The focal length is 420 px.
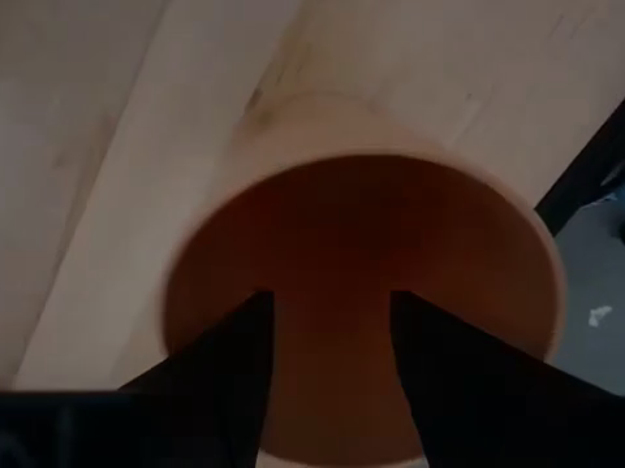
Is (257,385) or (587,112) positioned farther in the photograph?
(587,112)

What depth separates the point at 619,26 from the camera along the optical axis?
0.193 meters

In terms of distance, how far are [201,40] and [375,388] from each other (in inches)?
6.12

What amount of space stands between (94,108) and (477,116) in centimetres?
17.9

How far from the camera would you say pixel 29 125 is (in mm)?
188

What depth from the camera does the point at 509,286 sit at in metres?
0.107

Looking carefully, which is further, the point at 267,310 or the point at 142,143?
the point at 142,143

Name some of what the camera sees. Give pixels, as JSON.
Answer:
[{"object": "orange cup", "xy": [362, 222]}]

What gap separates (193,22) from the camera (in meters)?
0.177

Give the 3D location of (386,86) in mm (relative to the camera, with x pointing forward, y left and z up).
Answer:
(195, -34, 68)

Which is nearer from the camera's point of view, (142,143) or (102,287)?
(142,143)

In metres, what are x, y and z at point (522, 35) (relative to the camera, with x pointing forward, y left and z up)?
(0.191, -0.094, 0.089)

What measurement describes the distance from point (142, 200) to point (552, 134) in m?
0.206

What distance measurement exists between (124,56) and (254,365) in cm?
16.0

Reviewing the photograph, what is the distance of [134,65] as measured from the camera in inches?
7.16

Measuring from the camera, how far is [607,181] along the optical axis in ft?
0.732

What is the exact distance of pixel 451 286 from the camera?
129mm

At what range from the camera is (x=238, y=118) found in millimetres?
195
